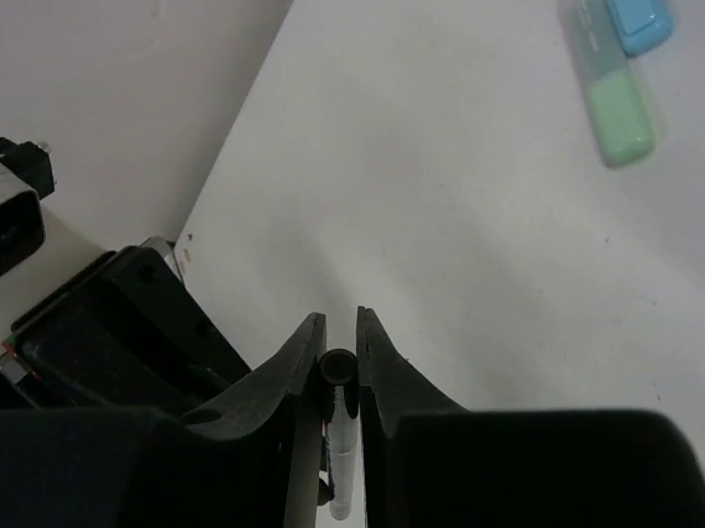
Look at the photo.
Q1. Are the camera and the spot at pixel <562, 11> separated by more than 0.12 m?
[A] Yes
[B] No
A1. [A]

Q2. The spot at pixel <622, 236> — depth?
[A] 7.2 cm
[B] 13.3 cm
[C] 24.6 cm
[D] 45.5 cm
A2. [C]

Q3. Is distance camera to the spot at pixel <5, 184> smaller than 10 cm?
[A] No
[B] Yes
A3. [A]

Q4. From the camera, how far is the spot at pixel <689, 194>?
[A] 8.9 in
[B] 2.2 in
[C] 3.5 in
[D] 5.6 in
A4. [A]

